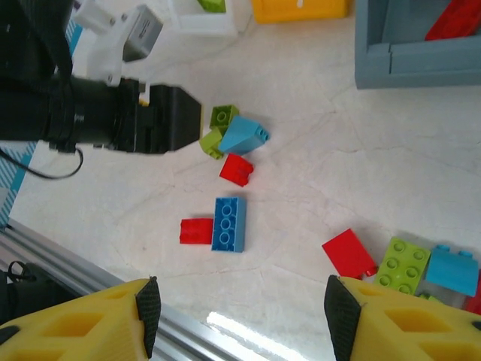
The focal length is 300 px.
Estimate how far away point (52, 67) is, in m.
0.190
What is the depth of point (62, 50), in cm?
18.5
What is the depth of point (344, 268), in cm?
26.4
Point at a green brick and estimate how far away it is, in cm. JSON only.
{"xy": [404, 262], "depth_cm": 25.2}
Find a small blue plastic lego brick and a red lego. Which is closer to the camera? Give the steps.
Small blue plastic lego brick: at (229, 216), depth ~ 34.6 cm
Red lego: at (349, 257), depth ~ 26.4 cm
Comparison: 26.4 < 34.6
Closer: red lego
